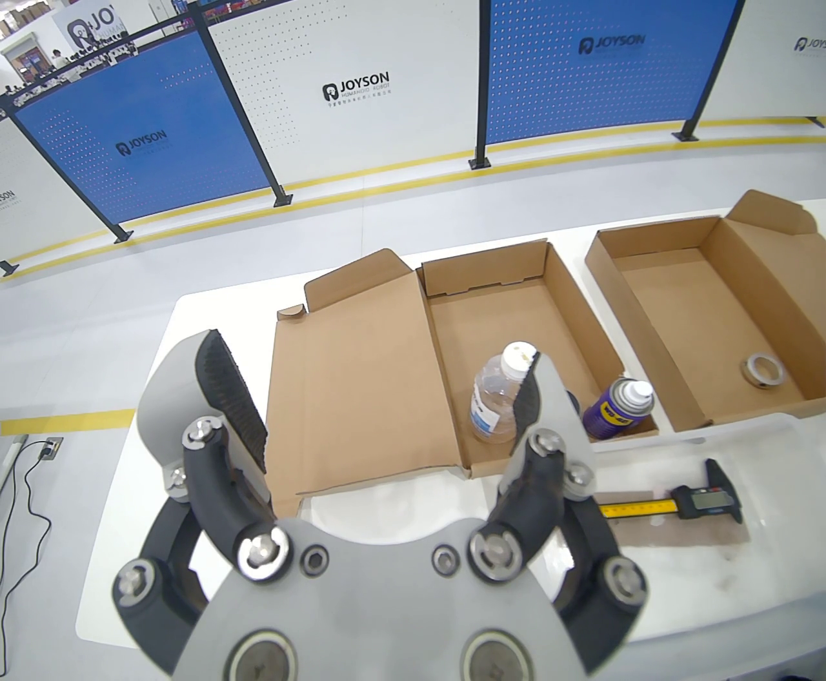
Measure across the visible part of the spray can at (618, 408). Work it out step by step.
Actual size ≈ 4.6 cm
Endpoints: (603, 393), (636, 425)
Apparent size = √((636 - 603)² + (425 - 393)²) = 46 px
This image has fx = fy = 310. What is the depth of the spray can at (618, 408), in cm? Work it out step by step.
Distance from the camera = focal length × actual size / apparent size = 310 × 4.6 / 46 = 31.0 cm
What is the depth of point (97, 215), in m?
2.36
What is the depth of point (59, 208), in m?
2.33
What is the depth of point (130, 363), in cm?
164.4
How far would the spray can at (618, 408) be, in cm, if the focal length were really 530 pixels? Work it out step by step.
Distance from the camera = focal length × actual size / apparent size = 530 × 4.6 / 46 = 53.0 cm
